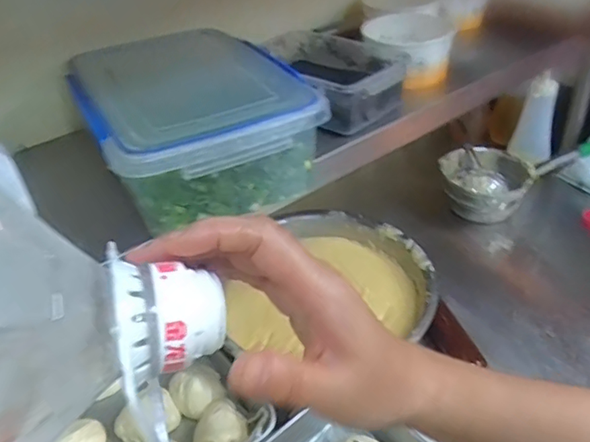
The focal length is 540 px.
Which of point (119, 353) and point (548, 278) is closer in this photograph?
point (119, 353)

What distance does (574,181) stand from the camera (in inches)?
41.22

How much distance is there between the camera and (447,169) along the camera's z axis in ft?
3.345

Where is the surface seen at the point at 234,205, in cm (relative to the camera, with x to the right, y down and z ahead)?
(-5.8, -1.5, 51.8)

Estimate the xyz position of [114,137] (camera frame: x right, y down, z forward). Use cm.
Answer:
(-15.7, -7.3, 46.5)

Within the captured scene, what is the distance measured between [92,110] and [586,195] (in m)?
0.904

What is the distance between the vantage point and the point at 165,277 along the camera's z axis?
0.225 metres

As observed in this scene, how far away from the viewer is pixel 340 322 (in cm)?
24.0

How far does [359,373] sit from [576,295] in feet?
2.385

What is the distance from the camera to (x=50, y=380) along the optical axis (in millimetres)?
182

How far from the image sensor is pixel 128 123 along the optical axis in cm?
49.1

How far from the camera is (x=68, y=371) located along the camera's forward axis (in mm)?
189

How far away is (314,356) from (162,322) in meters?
0.069

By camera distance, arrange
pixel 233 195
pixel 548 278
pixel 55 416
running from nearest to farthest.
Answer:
pixel 55 416
pixel 233 195
pixel 548 278

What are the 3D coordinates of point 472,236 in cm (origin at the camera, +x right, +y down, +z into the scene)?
(31.1, 2.7, 93.9)

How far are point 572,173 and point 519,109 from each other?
16.3 cm

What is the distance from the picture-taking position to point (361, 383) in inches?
9.33

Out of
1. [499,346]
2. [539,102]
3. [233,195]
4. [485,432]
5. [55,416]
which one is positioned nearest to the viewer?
[55,416]

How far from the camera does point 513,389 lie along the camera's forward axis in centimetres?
30.3

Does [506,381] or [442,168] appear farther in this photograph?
[442,168]

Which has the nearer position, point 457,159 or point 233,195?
point 233,195

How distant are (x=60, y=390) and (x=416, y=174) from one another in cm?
98.5

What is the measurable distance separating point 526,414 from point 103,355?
0.757 ft
